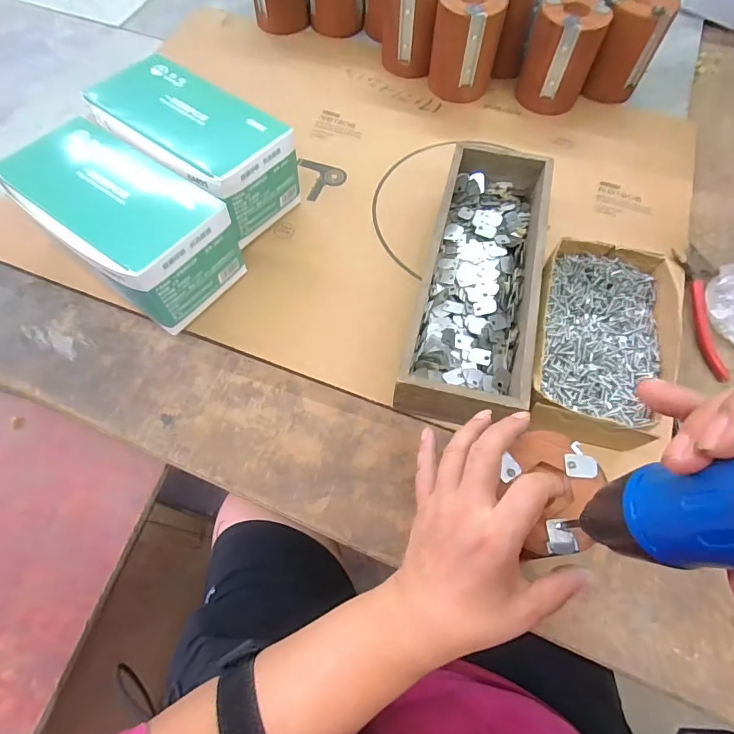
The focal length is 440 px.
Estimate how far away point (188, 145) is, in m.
0.415
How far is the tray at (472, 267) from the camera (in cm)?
41.6
